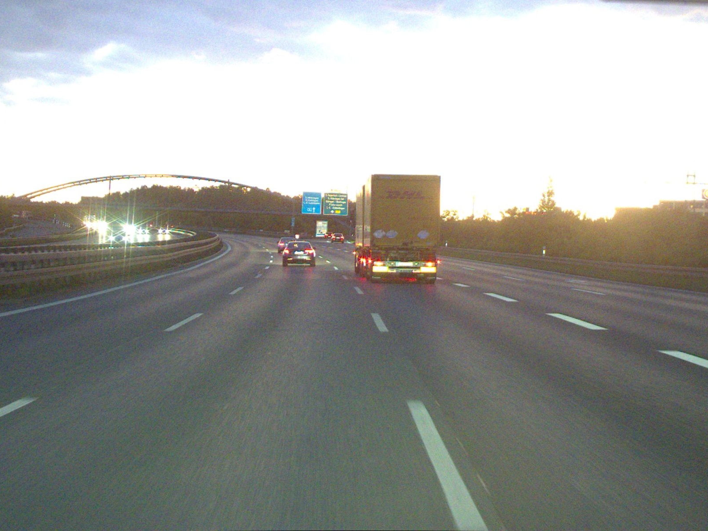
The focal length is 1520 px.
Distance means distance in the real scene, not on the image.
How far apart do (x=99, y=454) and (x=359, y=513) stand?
9.62 feet

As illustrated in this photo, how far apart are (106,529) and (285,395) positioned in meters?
7.17

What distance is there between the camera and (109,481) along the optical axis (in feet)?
31.9

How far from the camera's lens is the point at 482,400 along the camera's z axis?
48.6 feet

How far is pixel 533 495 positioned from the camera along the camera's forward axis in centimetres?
917

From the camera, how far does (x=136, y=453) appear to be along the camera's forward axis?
11.0 metres

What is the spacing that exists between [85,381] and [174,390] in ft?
4.93

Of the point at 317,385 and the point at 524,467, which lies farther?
the point at 317,385

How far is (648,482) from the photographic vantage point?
966 cm

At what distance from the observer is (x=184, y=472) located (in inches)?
395

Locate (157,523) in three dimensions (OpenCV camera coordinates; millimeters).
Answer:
(-1065, 1389, 8209)

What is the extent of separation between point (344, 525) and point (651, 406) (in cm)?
667

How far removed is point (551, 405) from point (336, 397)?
2.17 metres

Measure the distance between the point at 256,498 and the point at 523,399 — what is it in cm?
631

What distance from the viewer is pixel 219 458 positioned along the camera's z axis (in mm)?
10744

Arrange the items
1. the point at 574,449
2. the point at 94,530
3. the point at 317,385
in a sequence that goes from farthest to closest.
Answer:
1. the point at 317,385
2. the point at 574,449
3. the point at 94,530

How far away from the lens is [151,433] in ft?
39.7

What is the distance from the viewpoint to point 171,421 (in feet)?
42.7

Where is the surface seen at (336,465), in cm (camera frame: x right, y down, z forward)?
(-12, 136, 1039)

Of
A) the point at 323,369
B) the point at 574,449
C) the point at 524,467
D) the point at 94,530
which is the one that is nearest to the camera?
the point at 94,530

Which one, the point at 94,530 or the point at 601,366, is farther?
the point at 601,366

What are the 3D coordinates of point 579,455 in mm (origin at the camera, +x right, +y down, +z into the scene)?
(1627, 1367, 10990)
